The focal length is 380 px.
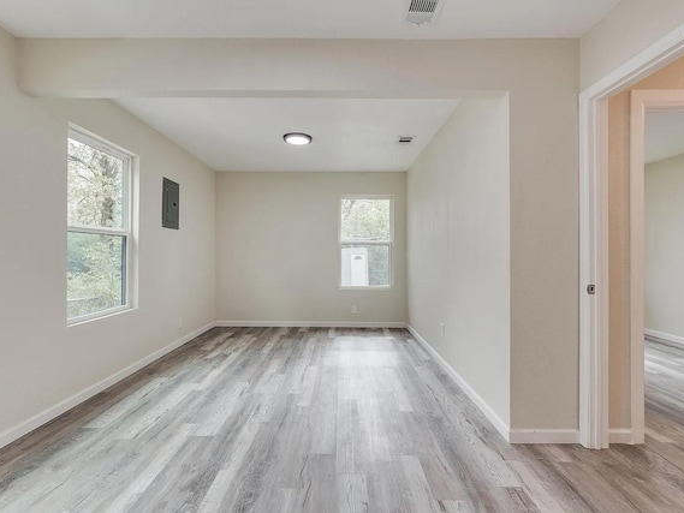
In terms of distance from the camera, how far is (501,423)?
2394mm

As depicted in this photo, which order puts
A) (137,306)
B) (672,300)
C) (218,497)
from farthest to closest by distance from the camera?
(672,300), (137,306), (218,497)

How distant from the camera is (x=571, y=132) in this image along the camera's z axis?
227 centimetres

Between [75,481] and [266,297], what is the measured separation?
4.19m

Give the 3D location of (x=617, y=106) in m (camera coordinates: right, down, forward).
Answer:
(1.64, -0.90, 2.24)

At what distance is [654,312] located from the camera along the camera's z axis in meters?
5.35

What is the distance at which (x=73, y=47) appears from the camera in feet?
7.50

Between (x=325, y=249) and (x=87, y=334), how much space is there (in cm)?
362

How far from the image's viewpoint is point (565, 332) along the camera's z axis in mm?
2272

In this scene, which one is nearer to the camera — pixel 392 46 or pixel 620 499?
pixel 620 499

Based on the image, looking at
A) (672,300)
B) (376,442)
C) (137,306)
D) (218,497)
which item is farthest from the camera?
(672,300)

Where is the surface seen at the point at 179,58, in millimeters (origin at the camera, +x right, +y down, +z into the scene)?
(-988, -1207, 2284)

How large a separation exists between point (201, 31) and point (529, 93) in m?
2.00

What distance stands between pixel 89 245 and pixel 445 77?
3047mm

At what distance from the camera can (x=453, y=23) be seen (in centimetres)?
211

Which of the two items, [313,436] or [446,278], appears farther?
[446,278]

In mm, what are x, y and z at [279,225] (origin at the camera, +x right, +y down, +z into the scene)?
(-1006, -502, 6037)

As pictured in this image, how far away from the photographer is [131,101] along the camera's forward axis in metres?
3.25

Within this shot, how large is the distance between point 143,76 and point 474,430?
305cm

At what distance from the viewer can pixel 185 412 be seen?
270 centimetres

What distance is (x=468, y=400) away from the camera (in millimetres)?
2955

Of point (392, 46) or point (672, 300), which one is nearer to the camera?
point (392, 46)

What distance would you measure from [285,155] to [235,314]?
2.70m
